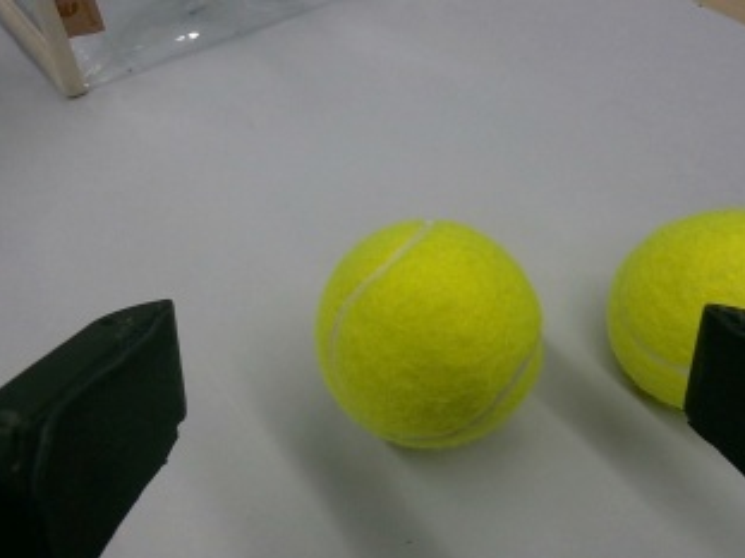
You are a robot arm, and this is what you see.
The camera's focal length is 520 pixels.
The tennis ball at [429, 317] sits 12.6 cm from the camera.
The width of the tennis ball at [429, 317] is 5.9 cm.
